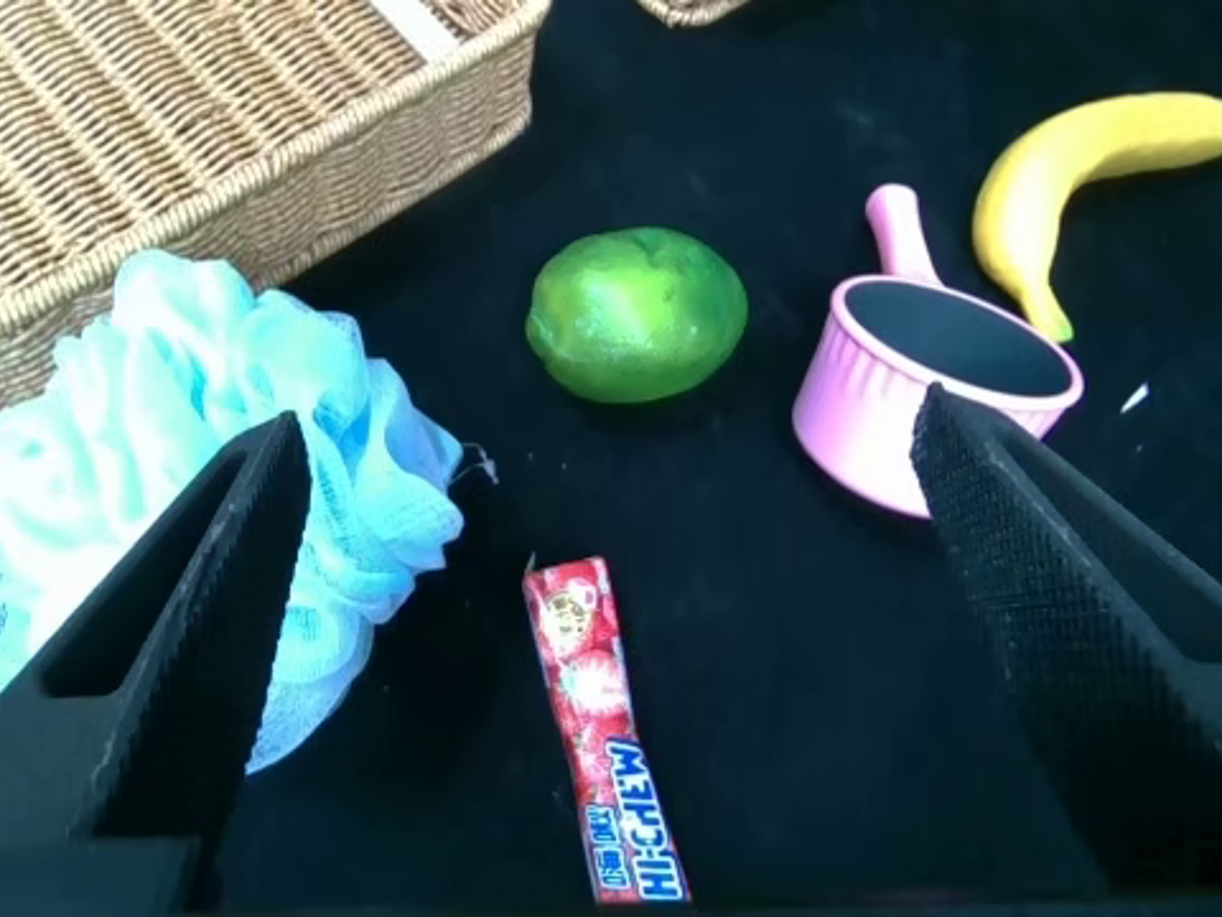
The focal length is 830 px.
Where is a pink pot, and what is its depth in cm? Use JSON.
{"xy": [1009, 360], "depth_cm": 30.1}
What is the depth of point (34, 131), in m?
0.33
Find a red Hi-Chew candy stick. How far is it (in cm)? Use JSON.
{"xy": [637, 869], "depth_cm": 25.7}
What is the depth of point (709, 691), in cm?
29.4
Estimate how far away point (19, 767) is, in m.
0.07
